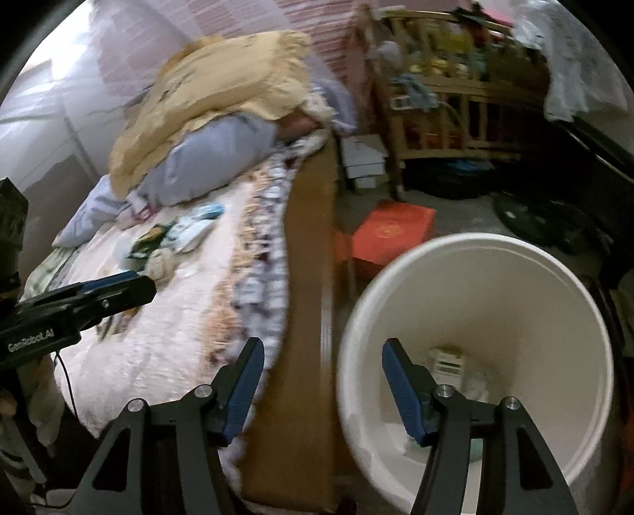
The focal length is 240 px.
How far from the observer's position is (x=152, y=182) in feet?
1.563

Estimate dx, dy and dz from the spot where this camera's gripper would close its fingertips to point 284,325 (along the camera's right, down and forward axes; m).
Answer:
(-0.031, 0.001, 0.075)

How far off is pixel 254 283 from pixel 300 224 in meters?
0.115

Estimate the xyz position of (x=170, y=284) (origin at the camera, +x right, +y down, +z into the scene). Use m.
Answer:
(-0.206, 0.005, 0.297)

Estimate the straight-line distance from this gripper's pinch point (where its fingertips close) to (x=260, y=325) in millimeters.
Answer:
87

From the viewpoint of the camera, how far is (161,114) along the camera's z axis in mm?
372

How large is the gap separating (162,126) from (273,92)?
275 mm

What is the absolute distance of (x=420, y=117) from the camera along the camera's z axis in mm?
709

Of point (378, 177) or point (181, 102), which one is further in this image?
point (378, 177)

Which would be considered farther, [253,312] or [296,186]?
[296,186]

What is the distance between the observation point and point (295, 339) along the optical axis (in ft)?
0.657

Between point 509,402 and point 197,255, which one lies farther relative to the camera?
point 197,255

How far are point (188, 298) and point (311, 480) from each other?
0.758 feet

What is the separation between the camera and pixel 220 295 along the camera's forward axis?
23.4 centimetres

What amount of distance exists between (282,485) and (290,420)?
5.3 cm

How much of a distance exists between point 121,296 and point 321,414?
0.509ft

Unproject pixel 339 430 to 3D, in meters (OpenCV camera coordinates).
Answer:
(0.015, 0.109, 0.154)

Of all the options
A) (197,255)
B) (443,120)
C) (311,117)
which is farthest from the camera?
(443,120)

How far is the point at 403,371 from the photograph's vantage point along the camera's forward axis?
8.8 centimetres

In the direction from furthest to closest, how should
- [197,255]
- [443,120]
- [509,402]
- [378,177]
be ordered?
1. [378,177]
2. [443,120]
3. [197,255]
4. [509,402]

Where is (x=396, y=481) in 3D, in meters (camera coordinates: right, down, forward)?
(0.051, 0.131, 0.114)

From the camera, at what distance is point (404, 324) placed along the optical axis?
257mm

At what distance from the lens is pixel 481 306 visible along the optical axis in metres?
0.261

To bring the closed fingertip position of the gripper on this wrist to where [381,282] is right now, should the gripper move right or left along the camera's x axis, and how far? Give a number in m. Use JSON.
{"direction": "right", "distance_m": 0.053}

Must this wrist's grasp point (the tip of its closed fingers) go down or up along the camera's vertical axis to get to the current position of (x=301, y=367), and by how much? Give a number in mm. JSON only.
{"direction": "down", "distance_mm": 31}

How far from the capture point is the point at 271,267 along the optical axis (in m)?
0.238

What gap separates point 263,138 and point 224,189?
0.130m
